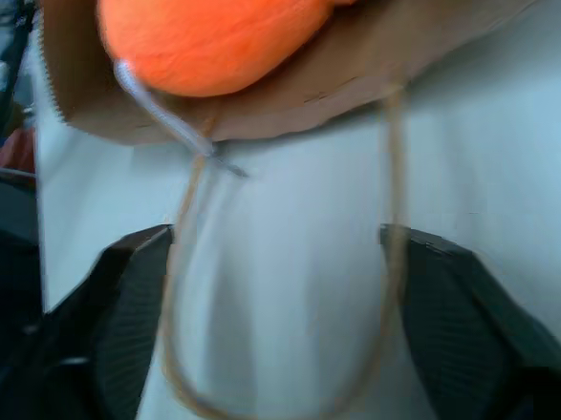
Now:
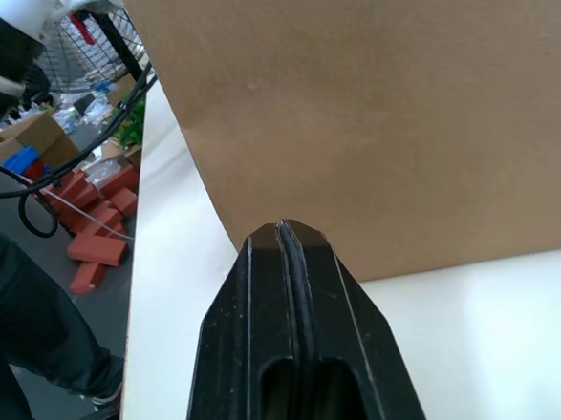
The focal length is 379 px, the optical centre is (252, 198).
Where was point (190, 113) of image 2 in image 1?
moved
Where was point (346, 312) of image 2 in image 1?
on the gripper
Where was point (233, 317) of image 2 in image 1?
on the gripper
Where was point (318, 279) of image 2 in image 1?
on the gripper
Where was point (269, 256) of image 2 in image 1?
on the gripper
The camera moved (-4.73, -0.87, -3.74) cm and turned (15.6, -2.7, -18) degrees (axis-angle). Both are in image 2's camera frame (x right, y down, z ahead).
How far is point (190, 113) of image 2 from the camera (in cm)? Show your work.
In image 1: it moved, so can't triangulate
Estimated depth ≈ 12.3 cm
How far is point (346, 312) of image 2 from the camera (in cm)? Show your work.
In image 1: it moves with the camera, so can't triangulate
Estimated depth ≈ 6.3 cm
